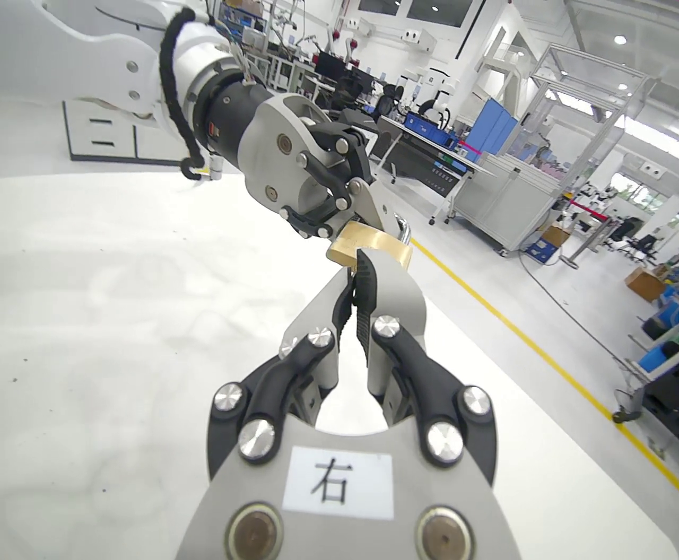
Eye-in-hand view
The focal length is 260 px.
**By what amount is the surface at (588, 318) deeper than the surface at (261, 172)? Report lengths in m.**
2.08

**Distance from the surface at (261, 172) to the surface at (549, 252)? Report lengths in m.**
3.66

**Guess how far the surface at (503, 215) is from the lens. Report lengths in m.**
2.71

**Answer this for the image: the surface at (586, 106) closer to the camera than the surface at (276, 331)? True or false?**
false

**The surface at (549, 252) — depth? Report lengths in m.**
2.88

**Depth estimate for the surface at (397, 279), please. Report lengths in m.**
0.10

